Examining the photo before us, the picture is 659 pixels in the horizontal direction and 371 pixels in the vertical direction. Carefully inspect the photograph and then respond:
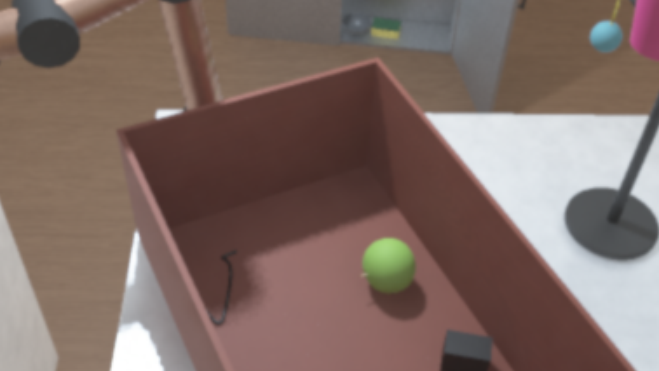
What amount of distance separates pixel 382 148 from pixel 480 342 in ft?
1.184

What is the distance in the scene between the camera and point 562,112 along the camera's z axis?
2794mm

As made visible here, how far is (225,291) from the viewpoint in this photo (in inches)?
47.98

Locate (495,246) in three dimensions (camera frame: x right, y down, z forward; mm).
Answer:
(215, 79, 1084)

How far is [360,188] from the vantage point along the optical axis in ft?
4.501

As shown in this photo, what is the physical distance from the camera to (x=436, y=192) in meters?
1.196

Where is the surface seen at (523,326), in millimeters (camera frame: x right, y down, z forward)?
(251, 182, 1078)

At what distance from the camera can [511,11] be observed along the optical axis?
94.15 inches

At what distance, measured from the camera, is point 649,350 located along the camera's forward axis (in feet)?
3.856

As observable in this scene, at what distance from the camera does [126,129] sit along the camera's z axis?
3.717 ft

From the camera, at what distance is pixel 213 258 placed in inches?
49.63
